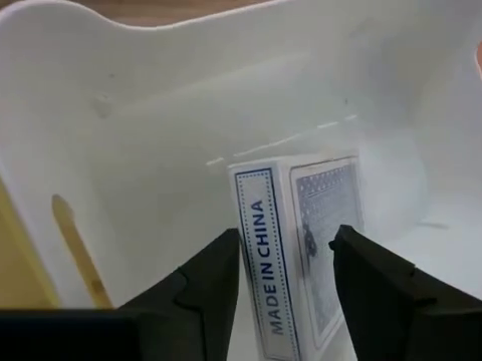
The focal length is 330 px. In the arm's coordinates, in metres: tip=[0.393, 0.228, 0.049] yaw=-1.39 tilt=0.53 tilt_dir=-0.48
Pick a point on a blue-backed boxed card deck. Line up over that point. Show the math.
Blue-backed boxed card deck: at (298, 241)
Where the gripper would land: (285, 240)
Offset right in the picture ≈ 0.000 m
Offset up in the picture ≈ 0.001 m
Picture right, in the arm's axes = (cos(yaw), sin(yaw)) = (cos(-1.39), sin(-1.39)) = (0.180, -0.984)
Picture up, in the arm's axes = (-sin(yaw), cos(yaw)) = (0.984, 0.180)
Move = offset right × picture right + offset up × picture up = 0.000 × (0.180, -0.984) + 0.001 × (0.984, 0.180) = (0.001, 0.000) m
Goal = tip + move = (0.393, 0.228) + (0.001, 0.000) = (0.394, 0.228) m
Length of the move = √(0.001² + 0.000²) = 0.001 m
Lined up before moving (within 0.02 m)? 0.001 < 0.02, so yes
